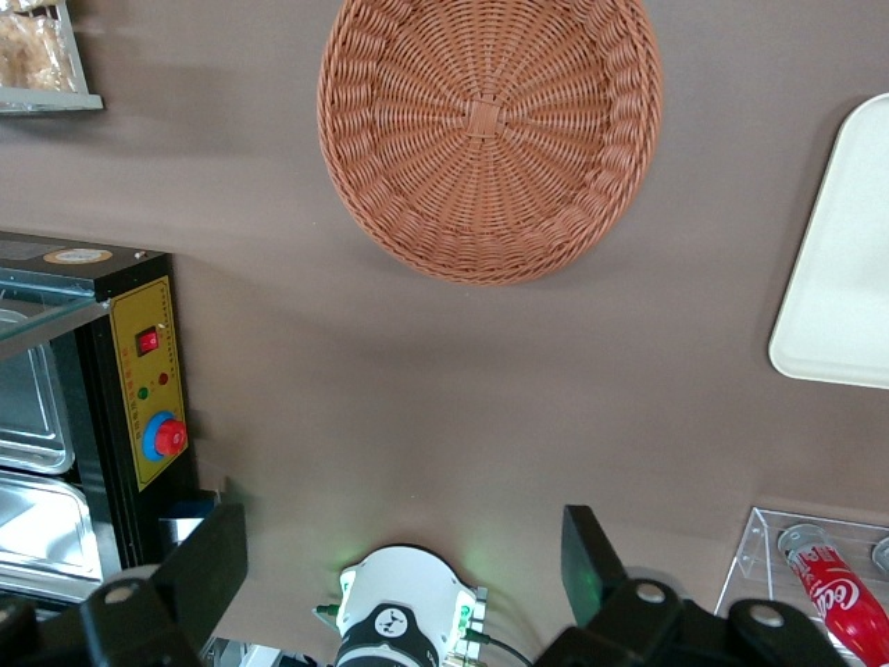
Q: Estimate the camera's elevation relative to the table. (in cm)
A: 54.7cm
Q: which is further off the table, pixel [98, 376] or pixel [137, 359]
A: Pixel [98, 376]
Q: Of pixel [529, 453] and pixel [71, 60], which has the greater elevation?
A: Pixel [71, 60]
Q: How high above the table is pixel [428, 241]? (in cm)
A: 2.9cm
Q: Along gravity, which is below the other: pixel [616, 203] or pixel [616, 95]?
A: Pixel [616, 95]
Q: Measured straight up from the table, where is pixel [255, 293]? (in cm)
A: 0.0cm
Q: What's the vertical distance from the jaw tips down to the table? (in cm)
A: 41.9cm
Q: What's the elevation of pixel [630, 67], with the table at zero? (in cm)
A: 3.5cm
